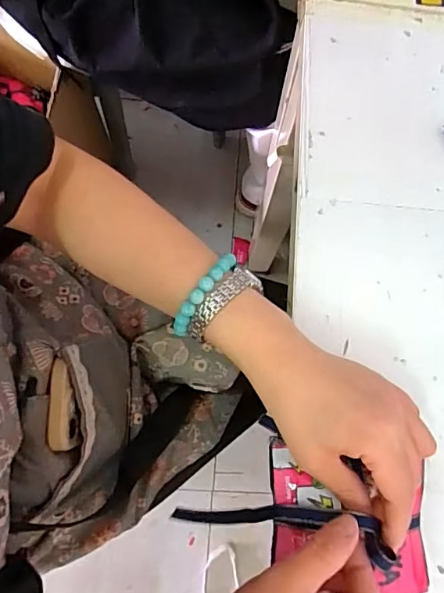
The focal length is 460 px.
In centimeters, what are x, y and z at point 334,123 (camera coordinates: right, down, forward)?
(9.4, -14.4, 37.0)

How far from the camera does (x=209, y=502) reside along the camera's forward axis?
103.0cm

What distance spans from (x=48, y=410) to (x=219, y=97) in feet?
1.655

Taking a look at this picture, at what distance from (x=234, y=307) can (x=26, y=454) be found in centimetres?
20.8

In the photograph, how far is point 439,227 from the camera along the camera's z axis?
0.359m

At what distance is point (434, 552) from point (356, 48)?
0.396 metres

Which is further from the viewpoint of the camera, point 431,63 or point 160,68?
point 160,68

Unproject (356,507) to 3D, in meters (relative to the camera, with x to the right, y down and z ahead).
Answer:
(0.080, 0.123, 0.274)

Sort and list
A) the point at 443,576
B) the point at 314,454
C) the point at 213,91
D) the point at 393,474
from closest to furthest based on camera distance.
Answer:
the point at 393,474
the point at 314,454
the point at 443,576
the point at 213,91

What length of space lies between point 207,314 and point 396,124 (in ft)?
0.776

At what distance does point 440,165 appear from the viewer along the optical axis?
0.369 metres

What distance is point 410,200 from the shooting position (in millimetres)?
362

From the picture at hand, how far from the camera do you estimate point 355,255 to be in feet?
1.143

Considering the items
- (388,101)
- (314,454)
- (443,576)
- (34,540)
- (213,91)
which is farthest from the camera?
(213,91)

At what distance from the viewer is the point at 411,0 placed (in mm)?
397

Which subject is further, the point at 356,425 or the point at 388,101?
the point at 388,101

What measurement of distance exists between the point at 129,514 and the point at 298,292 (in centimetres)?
27.1

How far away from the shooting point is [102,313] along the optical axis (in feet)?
1.513

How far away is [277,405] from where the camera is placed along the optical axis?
0.919ft

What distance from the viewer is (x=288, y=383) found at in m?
0.272

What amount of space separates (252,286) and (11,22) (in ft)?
2.038

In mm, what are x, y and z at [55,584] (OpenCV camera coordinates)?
(-317, 552, 946)

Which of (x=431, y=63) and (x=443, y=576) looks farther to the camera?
(x=431, y=63)
